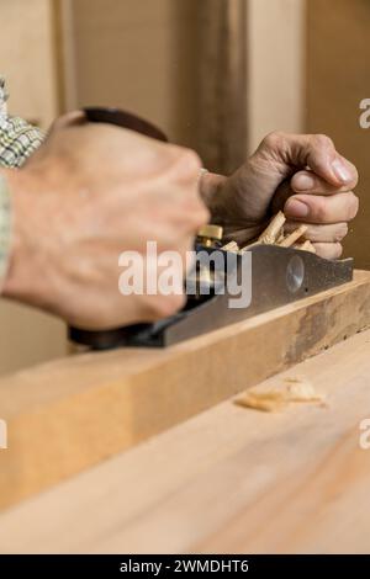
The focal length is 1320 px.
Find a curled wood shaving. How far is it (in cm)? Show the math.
Location: (280, 396)
Edges: (236, 402), (323, 394)
Size in pixels = √((323 − 236)² + (402 − 394)²) = 87 px
True size ≈ 5.2 cm
Distance from the camera = focal length × true size / size in pixels = 1320 × 5.2 / 87 = 78.9 cm
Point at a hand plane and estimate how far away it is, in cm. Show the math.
Location: (217, 276)
Edges: (69, 328), (348, 281)
Size in pixels = √((348 − 69)² + (328 − 281)²) = 283 px
True size ≈ 17.7 cm
Distance from the camera = focal length × true size / size in pixels = 1320 × 17.7 / 283 = 82.6 cm
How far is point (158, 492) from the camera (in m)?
0.659
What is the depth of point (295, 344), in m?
0.849
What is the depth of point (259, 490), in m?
0.664
